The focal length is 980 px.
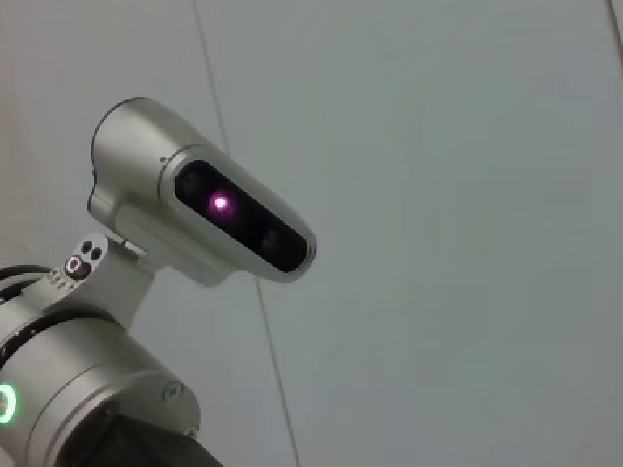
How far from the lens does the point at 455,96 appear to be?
600 millimetres

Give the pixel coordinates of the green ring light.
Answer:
(5,401)

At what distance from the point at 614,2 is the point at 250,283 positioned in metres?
0.397

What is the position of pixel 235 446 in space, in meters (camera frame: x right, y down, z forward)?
(-0.065, 0.183, 0.844)

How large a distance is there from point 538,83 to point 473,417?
0.213m

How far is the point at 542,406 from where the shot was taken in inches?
22.29

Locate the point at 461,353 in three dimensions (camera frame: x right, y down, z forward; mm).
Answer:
(95, 76, 615)

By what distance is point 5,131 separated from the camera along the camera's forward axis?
1.179 m

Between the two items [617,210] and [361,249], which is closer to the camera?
[617,210]

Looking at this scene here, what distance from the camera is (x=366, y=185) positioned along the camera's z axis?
675mm

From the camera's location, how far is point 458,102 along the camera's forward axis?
0.598 meters

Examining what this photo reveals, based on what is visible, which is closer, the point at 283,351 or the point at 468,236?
the point at 468,236

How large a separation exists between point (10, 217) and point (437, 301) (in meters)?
0.716

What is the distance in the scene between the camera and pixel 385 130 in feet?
2.143

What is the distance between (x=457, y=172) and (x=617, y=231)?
0.401 feet

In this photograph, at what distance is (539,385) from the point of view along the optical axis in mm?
567

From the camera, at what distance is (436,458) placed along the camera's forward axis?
2.109ft

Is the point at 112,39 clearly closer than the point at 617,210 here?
No
